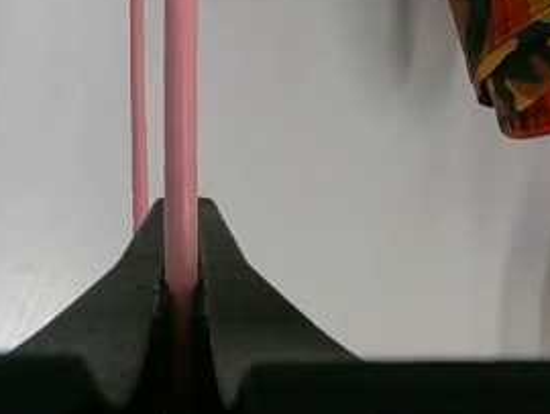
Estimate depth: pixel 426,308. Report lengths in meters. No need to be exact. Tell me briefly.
The estimated depth of pixel 426,308 from the camera is 0.46 m.
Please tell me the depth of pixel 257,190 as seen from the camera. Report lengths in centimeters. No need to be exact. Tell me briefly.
Pixel 257,190 sits 39 cm from the camera.
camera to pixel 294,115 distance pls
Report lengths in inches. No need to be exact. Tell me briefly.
Pixel 294,115 lies at roughly 16 in from the camera.
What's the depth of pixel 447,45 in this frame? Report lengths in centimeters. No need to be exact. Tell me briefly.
Pixel 447,45 has a depth from the camera of 48 cm.
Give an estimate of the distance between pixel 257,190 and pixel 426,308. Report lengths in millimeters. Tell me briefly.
The direct distance between pixel 257,190 and pixel 426,308 works out to 132 mm.
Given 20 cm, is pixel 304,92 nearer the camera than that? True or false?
false
